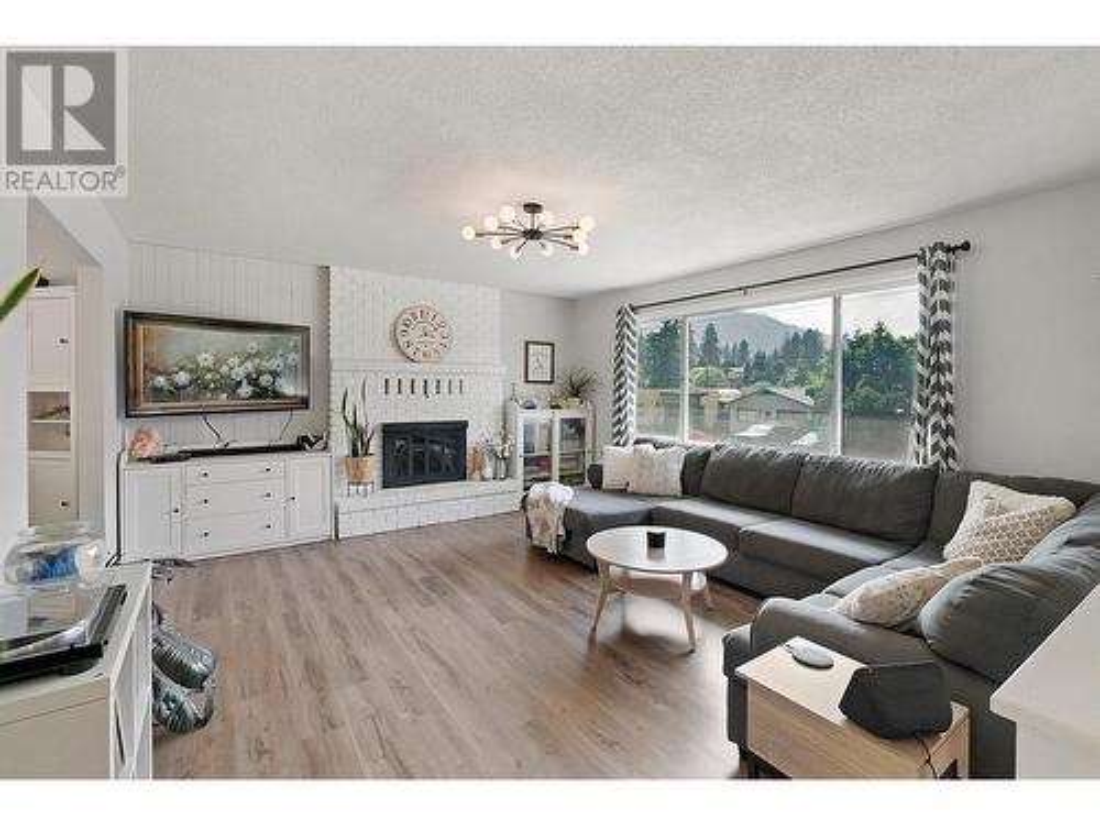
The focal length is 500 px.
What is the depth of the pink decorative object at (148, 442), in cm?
377.5
